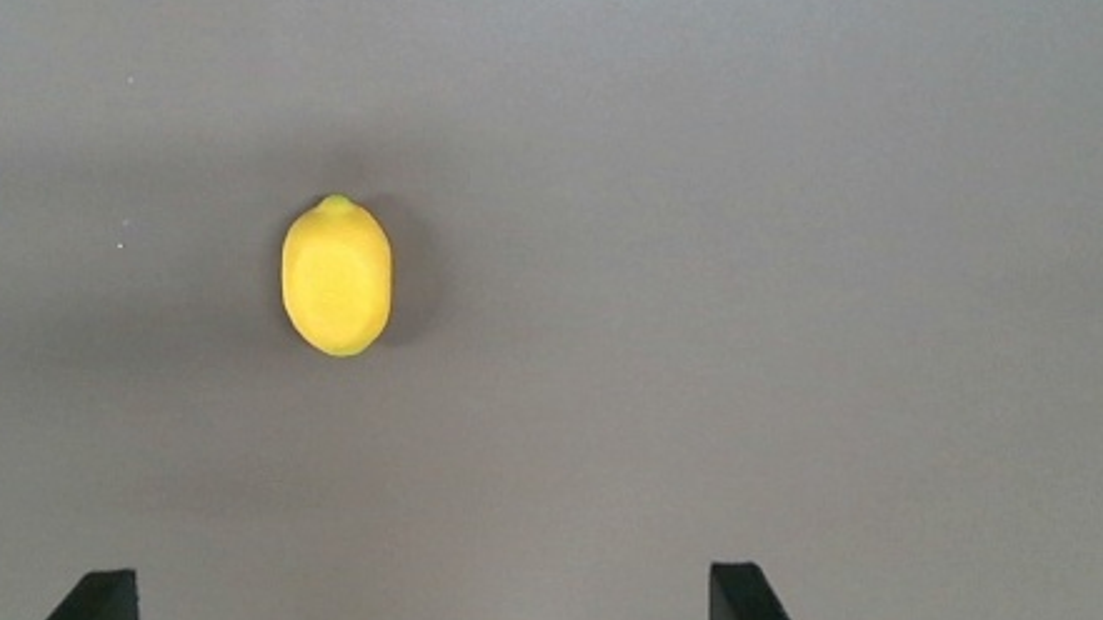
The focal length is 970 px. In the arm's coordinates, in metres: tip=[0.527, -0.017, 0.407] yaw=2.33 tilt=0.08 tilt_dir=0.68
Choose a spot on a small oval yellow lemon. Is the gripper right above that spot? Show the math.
Small oval yellow lemon: at (336, 251)
Going straight down, the gripper lands at: (467, 195)
Error right in the image ≈ -0.069 m
Error up in the image ≈ -0.020 m
Image right, in the arm's axes = (cos(yaw), sin(yaw)) = (cos(2.33), sin(2.33)) = (-0.688, 0.725)
Image up, in the arm's axes = (-sin(yaw), cos(yaw)) = (-0.725, -0.688)
Move = error right × image right + error up × image up = -0.069 × (-0.688, 0.725) + (-0.020) × (-0.725, -0.688) = (0.062, -0.036) m
New position = tip + move = (0.527, -0.017) + (0.062, -0.036) = (0.589, -0.053) m
Length of the move = √(0.062² + (-0.036)²) = 0.072 m
Lined up (within 0.02 m)? 0.072 ≥ 0.02, so no
